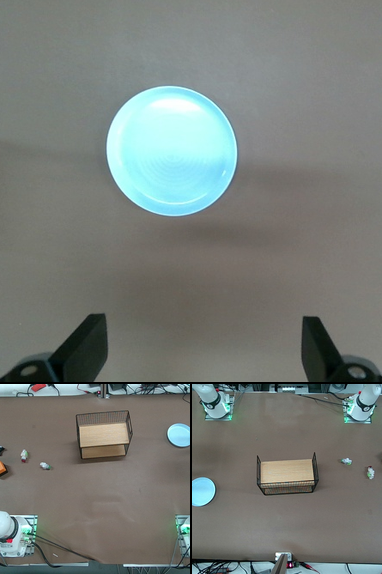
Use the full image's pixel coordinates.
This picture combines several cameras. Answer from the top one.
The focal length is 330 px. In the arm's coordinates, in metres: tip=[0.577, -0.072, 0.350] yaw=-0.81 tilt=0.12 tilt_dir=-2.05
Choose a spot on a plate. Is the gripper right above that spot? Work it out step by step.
Plate: pixel (172, 151)
Spot straight below the gripper: (211, 191)
Offset right in the picture ≈ -0.057 m
Offset up in the picture ≈ 0.059 m
Picture right, in the arm's axes = (cos(yaw), sin(yaw)) = (cos(-0.81), sin(-0.81)) = (0.689, -0.724)
Picture up, in the arm's axes = (-sin(yaw), cos(yaw)) = (0.724, 0.689)
Move = offset right × picture right + offset up × picture up = -0.057 × (0.689, -0.724) + 0.059 × (0.724, 0.689) = (0.003, 0.082) m
Target = tip + move = (0.577, -0.072) + (0.003, 0.082) = (0.580, 0.010) m
Length of the move = √(0.003² + 0.082²) = 0.082 m
Lined up (within 0.02 m)? 0.082 ≥ 0.02, so no
